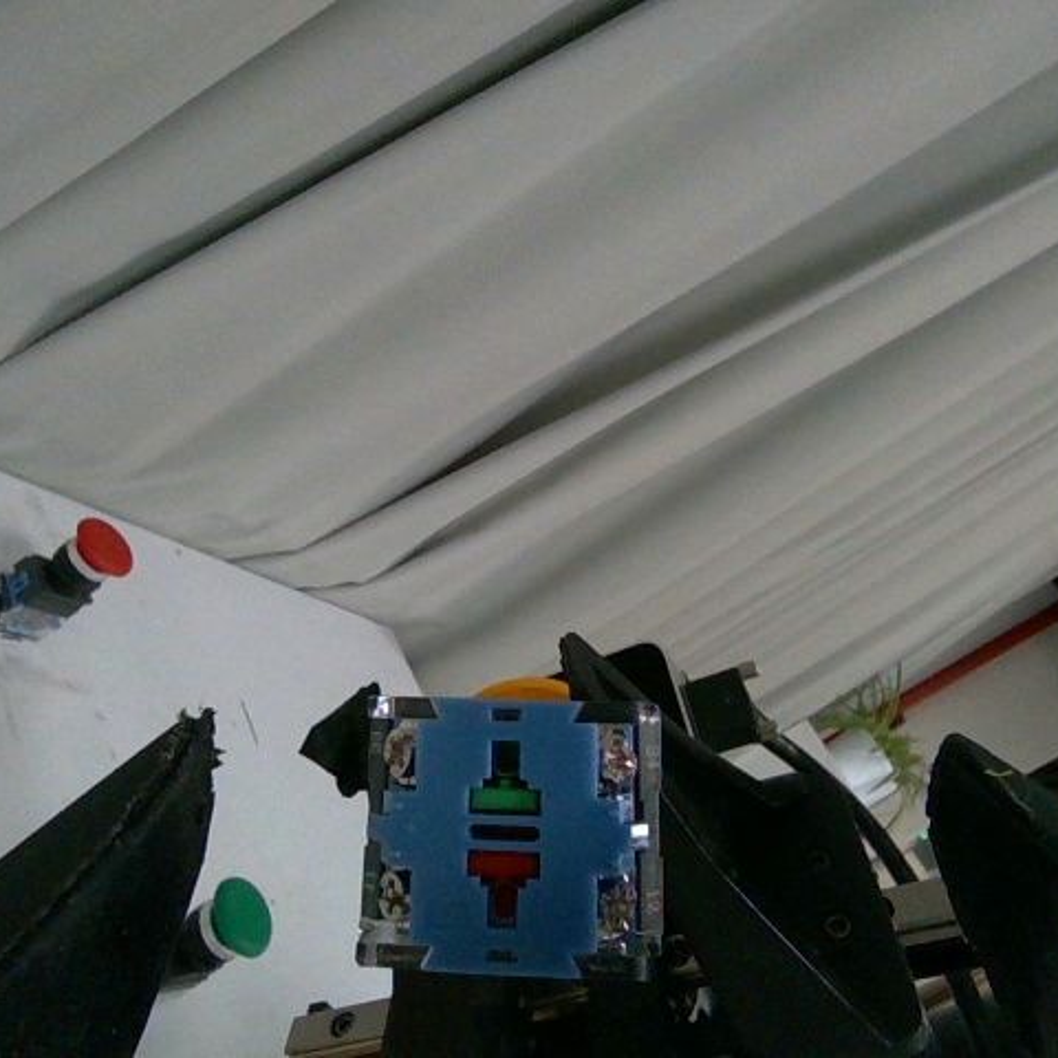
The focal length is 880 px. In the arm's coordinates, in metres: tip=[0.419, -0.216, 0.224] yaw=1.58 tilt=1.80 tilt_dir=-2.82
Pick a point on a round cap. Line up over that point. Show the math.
Round cap: pixel (241, 909)
Spot straight below the gripper: (560, 726)
Gap right in the picture ≈ 0.090 m (measured parallel to the ground, though from here the point appears left of the landing spot)
Gap up in the picture ≈ 0.303 m (measured parallel to the ground, though from here the point appears below the landing spot)
Picture right, in the arm's axes = (cos(yaw), sin(yaw)) = (cos(1.58), sin(1.58)) = (-0.009, 1.000)
Picture up, in the arm's axes = (-sin(yaw), cos(yaw)) = (-1.000, -0.009)
Move = gap right · picture right + gap up · picture up = 0.090 · (-0.009, 1.000) + 0.303 · (-1.000, -0.009) = (-0.304, 0.087) m
Goal = tip + move = (0.419, -0.216) + (-0.304, 0.087) = (0.115, -0.129) m
Length of the move = √((-0.304)² + 0.087²) = 0.316 m
Lined up already (within 0.02 m)? 0.316 ≥ 0.02, so no
